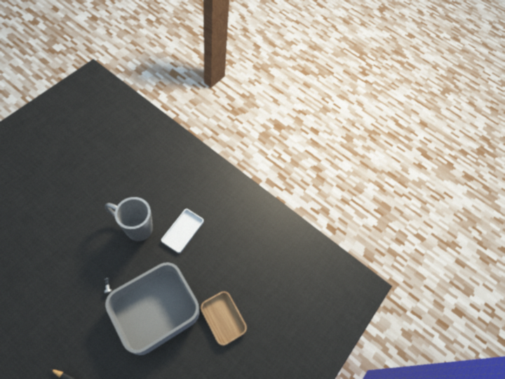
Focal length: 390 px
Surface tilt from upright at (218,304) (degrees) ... 90
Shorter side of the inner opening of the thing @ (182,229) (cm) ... 5.0
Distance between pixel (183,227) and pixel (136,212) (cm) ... 11.2
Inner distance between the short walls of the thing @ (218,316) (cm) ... 9.3
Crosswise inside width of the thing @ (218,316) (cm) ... 6.2
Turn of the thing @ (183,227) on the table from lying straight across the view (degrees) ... 58
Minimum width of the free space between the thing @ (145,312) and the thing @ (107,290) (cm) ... 1.5
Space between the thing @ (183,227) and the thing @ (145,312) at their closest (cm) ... 4.0
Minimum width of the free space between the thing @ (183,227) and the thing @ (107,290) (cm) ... 13.6
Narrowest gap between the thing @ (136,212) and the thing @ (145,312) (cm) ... 8.1
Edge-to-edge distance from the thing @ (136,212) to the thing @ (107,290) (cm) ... 9.8
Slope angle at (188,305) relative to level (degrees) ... 0
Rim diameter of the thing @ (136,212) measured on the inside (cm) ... 6.3
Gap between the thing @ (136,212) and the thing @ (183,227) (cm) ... 2.9
